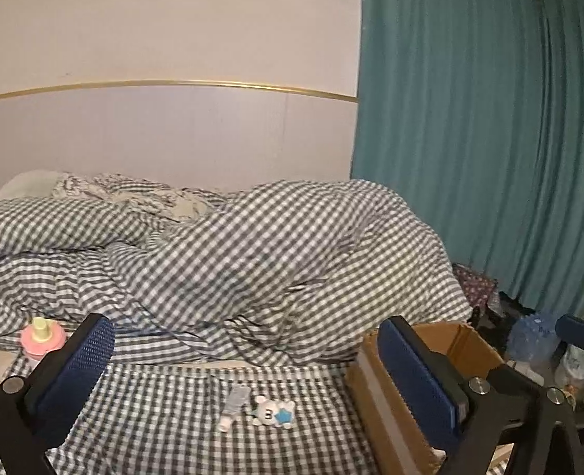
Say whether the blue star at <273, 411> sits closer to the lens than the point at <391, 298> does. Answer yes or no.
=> Yes.
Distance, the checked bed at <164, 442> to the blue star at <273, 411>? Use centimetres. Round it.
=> About 18 cm.
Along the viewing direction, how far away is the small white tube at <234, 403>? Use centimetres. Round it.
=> About 51 cm.
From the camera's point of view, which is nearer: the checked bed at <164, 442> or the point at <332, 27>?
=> The checked bed at <164, 442>.
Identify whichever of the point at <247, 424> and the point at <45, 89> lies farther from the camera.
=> The point at <45, 89>.
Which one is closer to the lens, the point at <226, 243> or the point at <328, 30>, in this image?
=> The point at <226, 243>.
